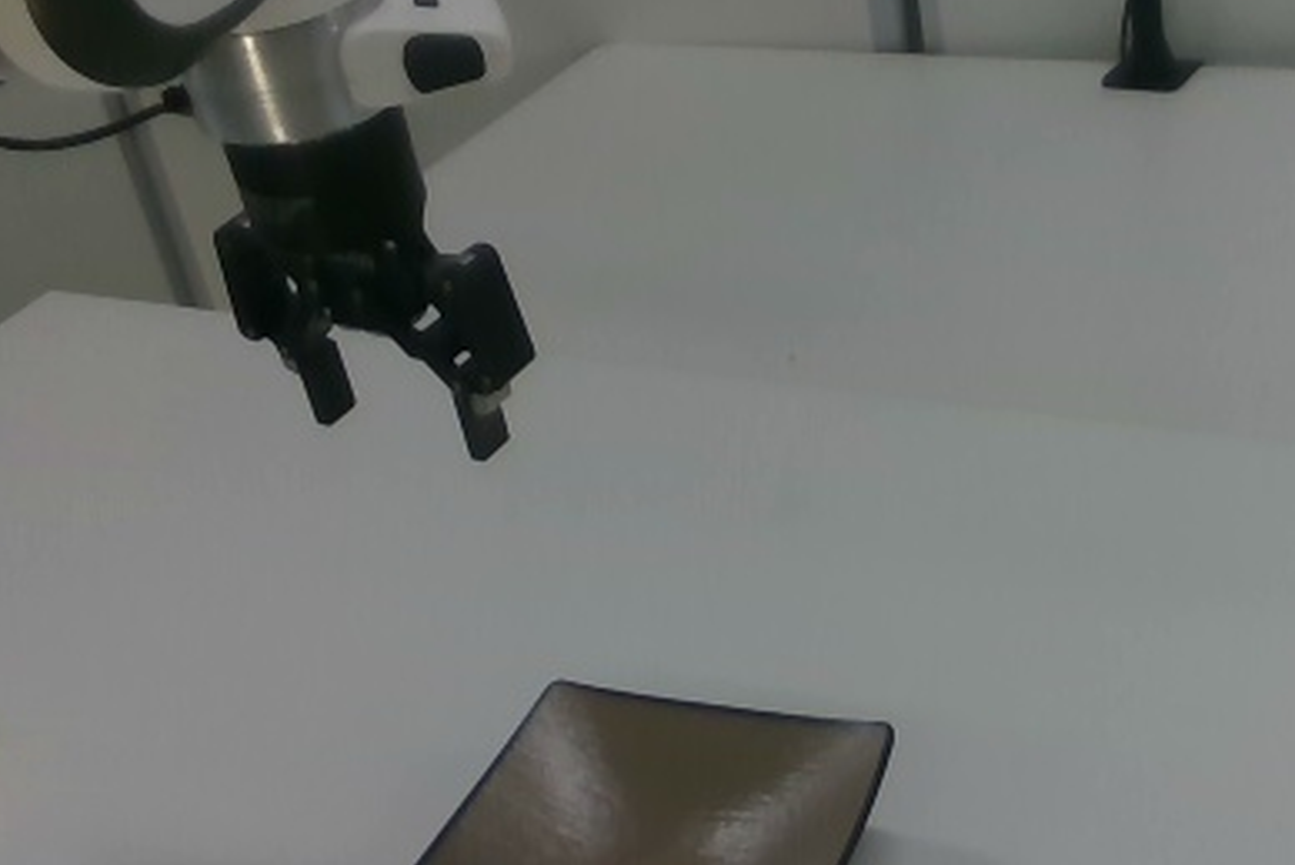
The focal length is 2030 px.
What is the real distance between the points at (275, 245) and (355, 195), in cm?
4.4
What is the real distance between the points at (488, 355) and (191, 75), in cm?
16.3
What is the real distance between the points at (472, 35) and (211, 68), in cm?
10.2
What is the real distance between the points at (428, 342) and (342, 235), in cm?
6.3
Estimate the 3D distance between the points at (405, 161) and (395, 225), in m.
0.027
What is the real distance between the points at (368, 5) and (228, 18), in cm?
8.4
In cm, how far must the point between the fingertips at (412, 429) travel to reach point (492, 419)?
6.0
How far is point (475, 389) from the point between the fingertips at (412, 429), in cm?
6.7
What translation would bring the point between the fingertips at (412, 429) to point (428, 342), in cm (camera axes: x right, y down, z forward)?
2.2, -3.6, -6.4
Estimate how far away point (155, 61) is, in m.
0.714
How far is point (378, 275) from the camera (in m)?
0.872
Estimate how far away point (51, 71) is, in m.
0.707
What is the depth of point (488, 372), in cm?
87.4
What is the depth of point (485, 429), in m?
0.907
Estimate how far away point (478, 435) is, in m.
0.911
